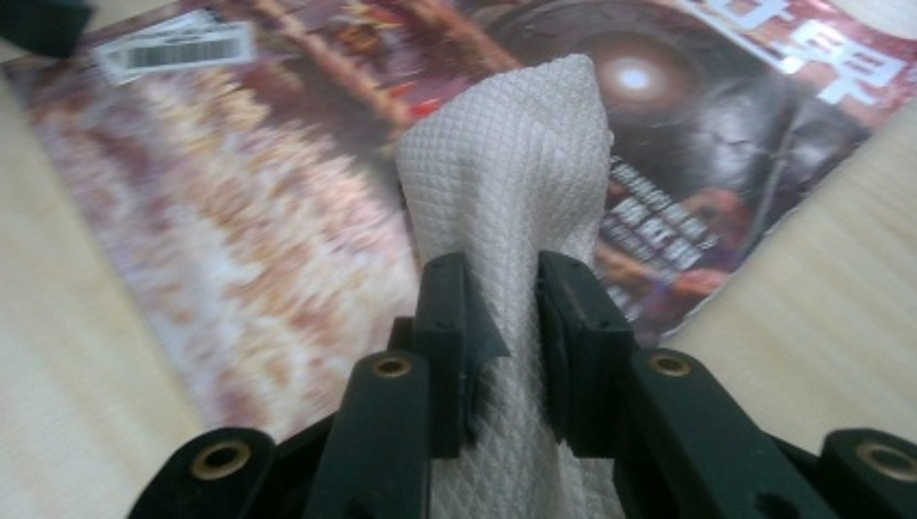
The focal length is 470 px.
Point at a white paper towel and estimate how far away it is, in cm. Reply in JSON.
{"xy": [504, 158], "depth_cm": 9.5}
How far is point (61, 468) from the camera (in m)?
0.099
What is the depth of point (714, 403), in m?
0.059
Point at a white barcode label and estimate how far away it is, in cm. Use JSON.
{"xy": [193, 48], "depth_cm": 15.0}
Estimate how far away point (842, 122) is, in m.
0.164
